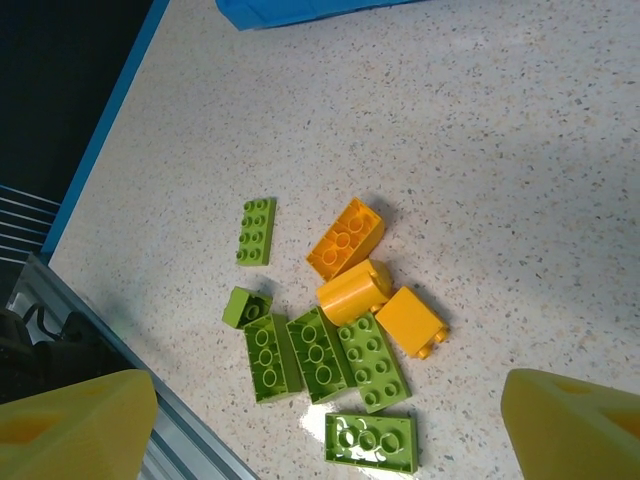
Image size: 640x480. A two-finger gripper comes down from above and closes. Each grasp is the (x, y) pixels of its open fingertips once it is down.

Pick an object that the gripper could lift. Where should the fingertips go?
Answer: [[247, 276], [268, 190]]

